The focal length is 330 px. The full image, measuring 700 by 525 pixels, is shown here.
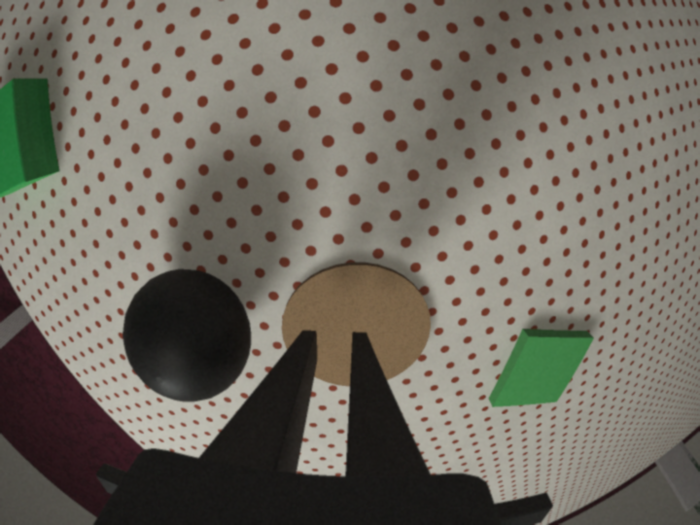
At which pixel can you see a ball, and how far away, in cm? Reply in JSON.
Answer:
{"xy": [187, 335], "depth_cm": 11.9}

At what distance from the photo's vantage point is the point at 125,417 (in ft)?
0.745

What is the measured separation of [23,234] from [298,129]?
22.1cm

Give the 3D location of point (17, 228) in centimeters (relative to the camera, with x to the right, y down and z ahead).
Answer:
(-24.7, -2.5, 15.3)

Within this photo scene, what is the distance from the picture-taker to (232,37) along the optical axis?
0.401 feet

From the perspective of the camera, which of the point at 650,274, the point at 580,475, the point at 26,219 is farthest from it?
the point at 580,475

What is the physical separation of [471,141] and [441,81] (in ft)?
0.107

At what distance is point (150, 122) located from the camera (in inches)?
5.35

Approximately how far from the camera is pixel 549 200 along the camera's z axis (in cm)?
15.7

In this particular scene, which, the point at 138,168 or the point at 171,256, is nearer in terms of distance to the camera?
the point at 138,168

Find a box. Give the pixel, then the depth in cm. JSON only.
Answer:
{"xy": [25, 134], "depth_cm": 10.8}

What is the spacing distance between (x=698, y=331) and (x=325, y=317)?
0.411 m

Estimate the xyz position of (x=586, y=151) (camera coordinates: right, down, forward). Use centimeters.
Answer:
(13.5, -6.3, 14.5)

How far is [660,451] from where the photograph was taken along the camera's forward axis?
336mm

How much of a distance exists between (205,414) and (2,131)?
24.2 centimetres

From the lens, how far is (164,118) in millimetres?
136

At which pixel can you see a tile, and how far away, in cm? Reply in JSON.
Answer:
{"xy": [540, 367], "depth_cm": 19.4}

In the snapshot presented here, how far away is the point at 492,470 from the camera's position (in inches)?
10.45

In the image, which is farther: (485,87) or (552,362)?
(552,362)

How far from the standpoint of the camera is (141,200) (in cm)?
15.2

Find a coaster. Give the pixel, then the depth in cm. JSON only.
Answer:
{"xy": [359, 308], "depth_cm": 17.6}
